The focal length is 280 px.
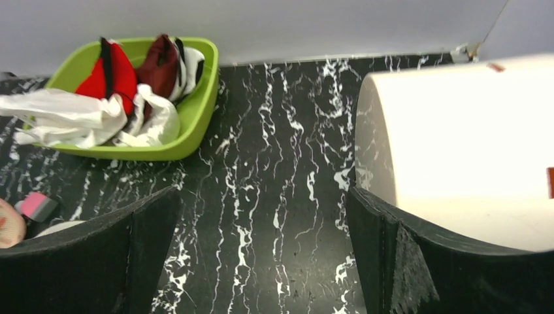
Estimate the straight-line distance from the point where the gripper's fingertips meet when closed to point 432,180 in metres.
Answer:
0.134

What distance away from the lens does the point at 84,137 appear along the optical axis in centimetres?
48.8

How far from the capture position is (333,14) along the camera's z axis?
557mm

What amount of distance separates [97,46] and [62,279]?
0.720 meters

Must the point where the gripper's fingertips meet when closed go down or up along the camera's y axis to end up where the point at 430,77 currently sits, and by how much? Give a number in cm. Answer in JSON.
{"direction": "up", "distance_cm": 9.2}

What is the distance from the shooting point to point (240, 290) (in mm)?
415

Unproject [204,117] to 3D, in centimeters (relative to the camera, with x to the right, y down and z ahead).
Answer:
(-13.0, -7.6, 50.9)

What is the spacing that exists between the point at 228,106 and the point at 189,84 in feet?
0.289

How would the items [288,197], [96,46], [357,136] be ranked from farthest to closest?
1. [96,46]
2. [288,197]
3. [357,136]

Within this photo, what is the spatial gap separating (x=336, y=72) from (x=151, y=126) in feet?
1.245

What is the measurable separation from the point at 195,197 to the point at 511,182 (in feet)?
1.422

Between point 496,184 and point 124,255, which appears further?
point 496,184

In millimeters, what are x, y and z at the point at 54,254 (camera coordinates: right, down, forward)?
(-50, 21, 62)

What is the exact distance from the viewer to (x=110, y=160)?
562 mm

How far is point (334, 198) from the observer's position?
46.4cm

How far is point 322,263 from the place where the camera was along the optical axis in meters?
0.418

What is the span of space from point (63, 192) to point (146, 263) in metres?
0.563

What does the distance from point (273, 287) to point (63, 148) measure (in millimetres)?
427

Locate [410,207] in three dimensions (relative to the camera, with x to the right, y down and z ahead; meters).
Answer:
(0.098, 0.035, 0.207)

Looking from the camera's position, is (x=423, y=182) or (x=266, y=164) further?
(x=266, y=164)

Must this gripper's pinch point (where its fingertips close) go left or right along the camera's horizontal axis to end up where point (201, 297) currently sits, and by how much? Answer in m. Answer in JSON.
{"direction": "left", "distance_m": 0.104}

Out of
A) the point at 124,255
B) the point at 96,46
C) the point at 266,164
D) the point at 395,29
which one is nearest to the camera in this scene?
the point at 124,255

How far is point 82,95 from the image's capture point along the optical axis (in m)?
0.577

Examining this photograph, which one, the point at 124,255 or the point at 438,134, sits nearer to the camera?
the point at 124,255

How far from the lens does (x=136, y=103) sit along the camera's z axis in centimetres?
53.0

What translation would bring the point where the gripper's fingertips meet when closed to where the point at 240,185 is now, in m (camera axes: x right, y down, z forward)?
(-0.056, 0.027, 0.348)

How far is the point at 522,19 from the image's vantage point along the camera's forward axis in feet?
1.554
